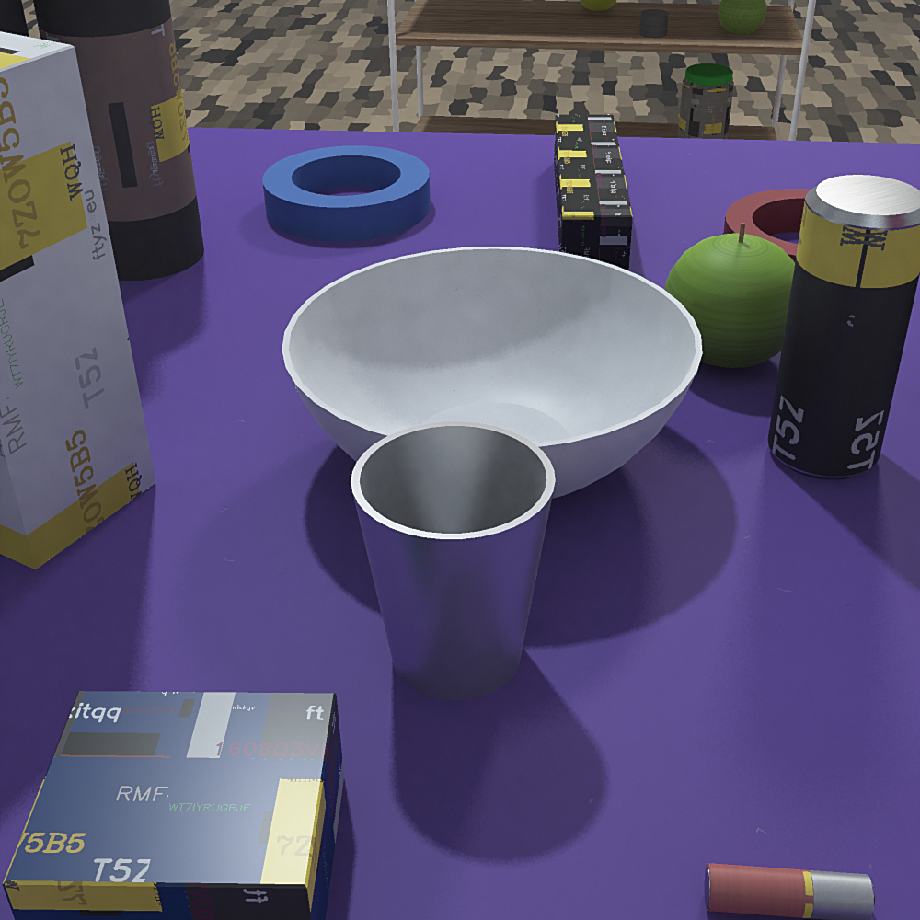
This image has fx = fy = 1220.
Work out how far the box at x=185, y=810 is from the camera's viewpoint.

369 mm

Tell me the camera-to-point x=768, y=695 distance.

464 mm

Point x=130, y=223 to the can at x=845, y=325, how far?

436 mm

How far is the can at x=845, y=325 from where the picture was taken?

530 mm

